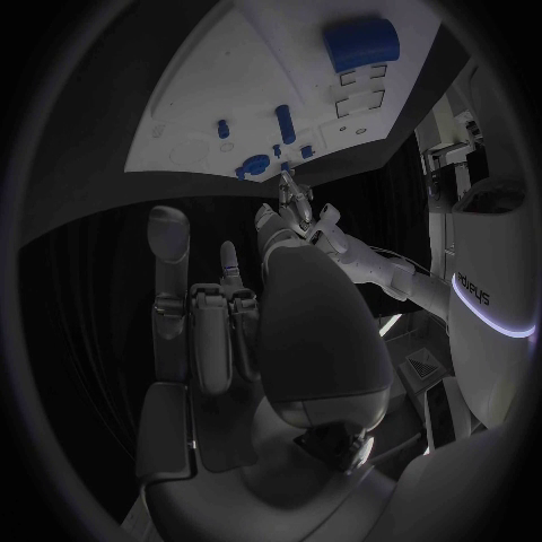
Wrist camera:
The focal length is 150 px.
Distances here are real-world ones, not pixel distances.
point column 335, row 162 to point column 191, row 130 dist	45.7 cm.
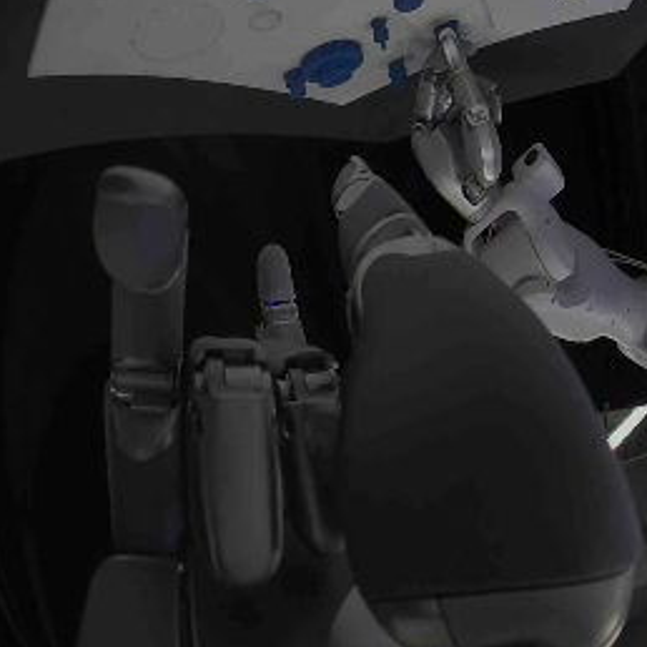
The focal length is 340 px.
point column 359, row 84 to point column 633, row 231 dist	135.2 cm.
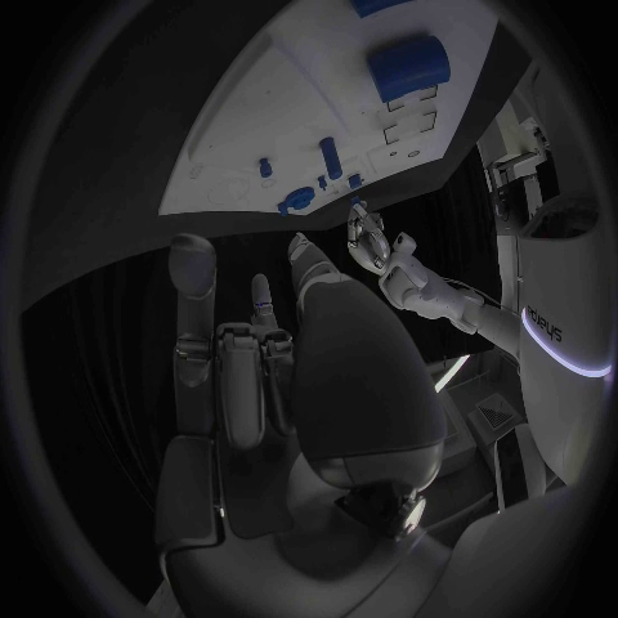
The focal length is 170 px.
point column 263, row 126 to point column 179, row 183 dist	11.2 cm.
